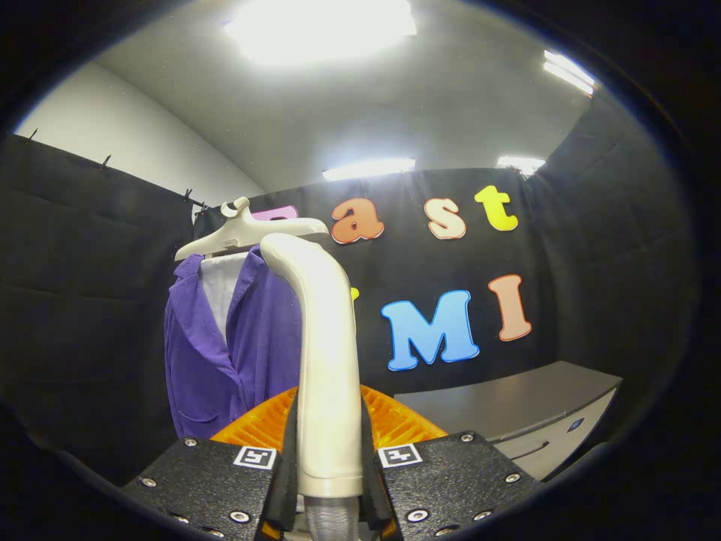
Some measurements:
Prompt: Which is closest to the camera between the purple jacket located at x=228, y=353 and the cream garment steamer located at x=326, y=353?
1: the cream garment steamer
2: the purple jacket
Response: 1

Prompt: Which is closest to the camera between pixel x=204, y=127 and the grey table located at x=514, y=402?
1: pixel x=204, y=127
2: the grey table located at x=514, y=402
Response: 2

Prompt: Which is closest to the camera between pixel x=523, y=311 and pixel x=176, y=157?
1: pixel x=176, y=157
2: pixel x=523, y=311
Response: 2

